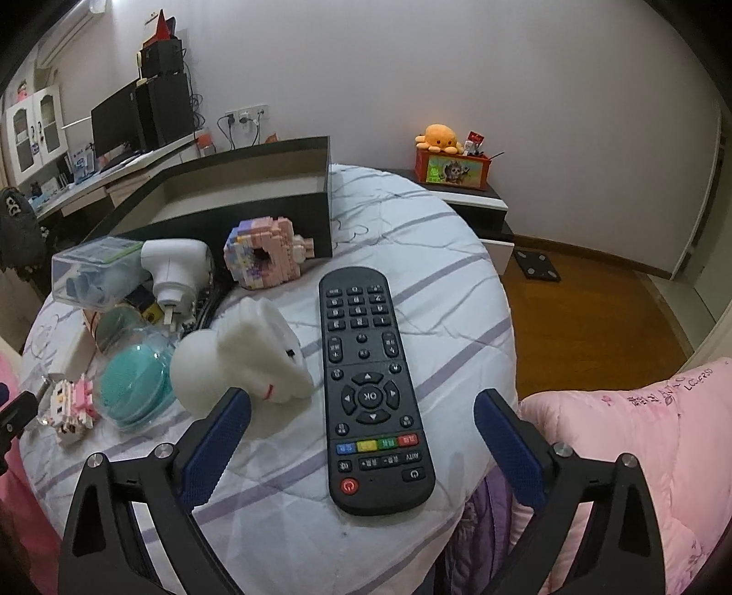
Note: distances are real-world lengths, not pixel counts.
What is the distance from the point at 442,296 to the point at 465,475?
117 mm

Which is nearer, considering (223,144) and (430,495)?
(430,495)

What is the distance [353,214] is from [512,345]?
0.191 metres

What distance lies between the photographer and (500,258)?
1152 millimetres

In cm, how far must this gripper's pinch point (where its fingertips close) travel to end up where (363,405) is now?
0.7

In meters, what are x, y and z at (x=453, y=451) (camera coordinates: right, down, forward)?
(0.043, 0.065, 0.116)

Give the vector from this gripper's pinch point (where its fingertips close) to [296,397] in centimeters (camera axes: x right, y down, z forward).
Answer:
(-3.3, 0.4, 0.3)

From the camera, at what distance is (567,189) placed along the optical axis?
1225mm

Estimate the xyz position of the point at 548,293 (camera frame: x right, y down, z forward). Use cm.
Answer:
(97.8, -10.9, 123.4)

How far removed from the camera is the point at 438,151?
1.018 meters

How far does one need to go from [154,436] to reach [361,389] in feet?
0.397

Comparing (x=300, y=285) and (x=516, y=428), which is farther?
(x=300, y=285)

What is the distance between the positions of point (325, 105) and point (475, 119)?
730 mm

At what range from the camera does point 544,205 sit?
1.331 metres

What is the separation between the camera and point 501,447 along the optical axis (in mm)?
82

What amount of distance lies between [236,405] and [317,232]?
150mm

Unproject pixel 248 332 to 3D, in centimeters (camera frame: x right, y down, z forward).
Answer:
(-4.6, 0.7, 10.8)

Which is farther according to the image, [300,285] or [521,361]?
[521,361]

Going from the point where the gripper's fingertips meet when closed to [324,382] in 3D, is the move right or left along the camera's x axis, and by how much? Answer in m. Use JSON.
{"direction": "left", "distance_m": 0.019}

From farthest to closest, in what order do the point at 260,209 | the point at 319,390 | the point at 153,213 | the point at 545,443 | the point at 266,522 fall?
the point at 153,213 > the point at 260,209 > the point at 319,390 > the point at 266,522 > the point at 545,443

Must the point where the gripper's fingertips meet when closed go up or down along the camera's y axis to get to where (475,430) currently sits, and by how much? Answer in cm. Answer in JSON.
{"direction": "down", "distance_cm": 2.1}

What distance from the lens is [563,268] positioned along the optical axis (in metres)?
1.399

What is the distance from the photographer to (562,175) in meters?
1.172

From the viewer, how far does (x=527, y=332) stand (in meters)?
1.061

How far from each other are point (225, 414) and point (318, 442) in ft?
0.164

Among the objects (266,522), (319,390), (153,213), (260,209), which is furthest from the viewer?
(153,213)

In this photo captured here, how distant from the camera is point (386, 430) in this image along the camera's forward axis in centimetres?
11.6
